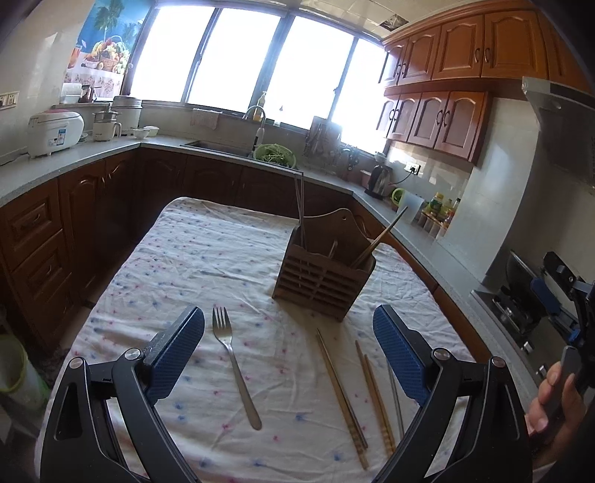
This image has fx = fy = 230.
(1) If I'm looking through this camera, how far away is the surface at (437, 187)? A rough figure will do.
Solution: approx. 132 cm
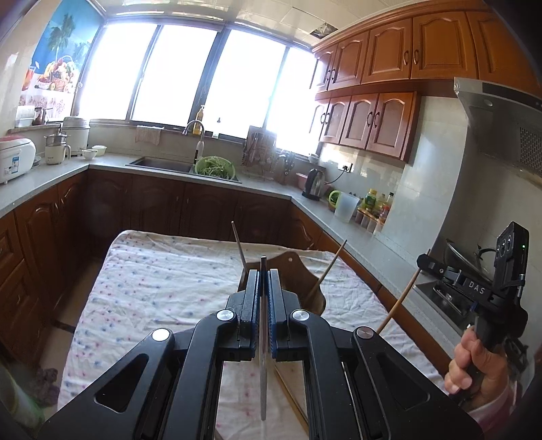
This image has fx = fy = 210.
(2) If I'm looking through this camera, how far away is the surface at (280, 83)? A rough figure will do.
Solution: approx. 176 cm
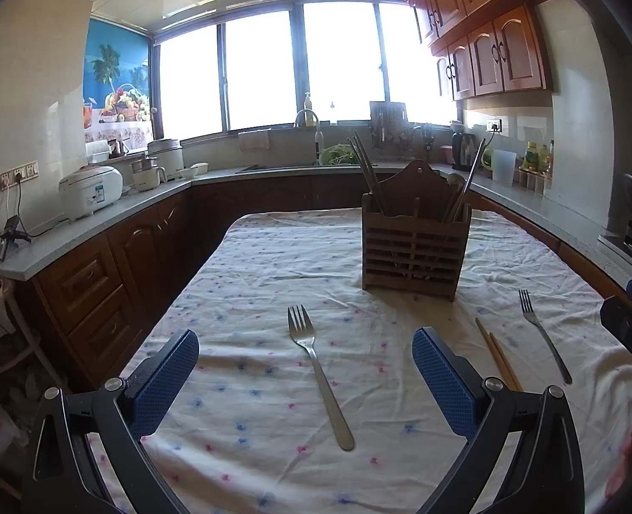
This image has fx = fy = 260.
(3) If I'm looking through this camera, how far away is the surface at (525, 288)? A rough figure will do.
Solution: approx. 34 cm
